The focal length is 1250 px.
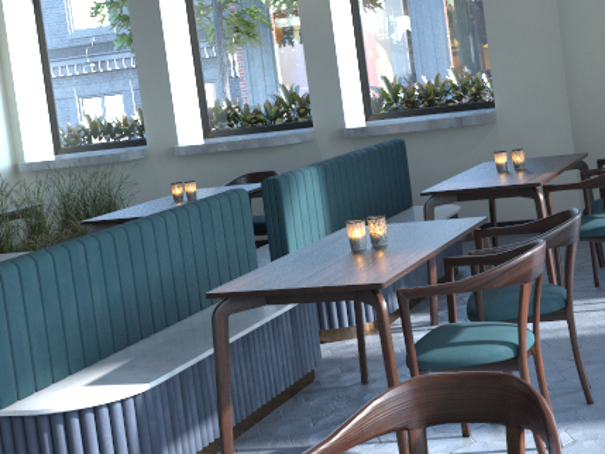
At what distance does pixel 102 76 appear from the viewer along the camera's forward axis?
11.8 meters

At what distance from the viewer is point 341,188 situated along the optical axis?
7.71 metres

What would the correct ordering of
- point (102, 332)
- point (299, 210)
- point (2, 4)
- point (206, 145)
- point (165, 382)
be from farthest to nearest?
point (2, 4) → point (206, 145) → point (299, 210) → point (102, 332) → point (165, 382)

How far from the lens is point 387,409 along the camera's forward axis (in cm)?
287

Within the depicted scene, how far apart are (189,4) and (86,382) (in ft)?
23.0

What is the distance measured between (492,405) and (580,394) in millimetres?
2651

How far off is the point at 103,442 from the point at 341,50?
6381 millimetres

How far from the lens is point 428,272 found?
277 inches

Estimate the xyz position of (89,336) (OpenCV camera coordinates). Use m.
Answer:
(-0.85, 0.43, 5.12)

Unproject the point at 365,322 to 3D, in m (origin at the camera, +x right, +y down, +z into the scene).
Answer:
(0.36, 0.53, 6.99)

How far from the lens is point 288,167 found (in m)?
10.7

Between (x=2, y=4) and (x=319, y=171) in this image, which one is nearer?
(x=319, y=171)

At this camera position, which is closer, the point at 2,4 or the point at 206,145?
the point at 206,145

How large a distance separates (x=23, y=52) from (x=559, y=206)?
17.2ft

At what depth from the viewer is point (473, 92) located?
1046 centimetres

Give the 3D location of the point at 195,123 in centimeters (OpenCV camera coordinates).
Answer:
(-97, -94, 1138)

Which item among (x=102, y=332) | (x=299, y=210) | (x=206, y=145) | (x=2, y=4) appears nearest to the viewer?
(x=102, y=332)

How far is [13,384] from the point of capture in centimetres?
466

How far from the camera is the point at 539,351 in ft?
15.3

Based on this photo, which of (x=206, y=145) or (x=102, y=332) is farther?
(x=206, y=145)

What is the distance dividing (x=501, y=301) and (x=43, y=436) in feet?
6.15

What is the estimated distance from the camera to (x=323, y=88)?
10.5m

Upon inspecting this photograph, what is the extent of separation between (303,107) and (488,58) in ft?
5.74
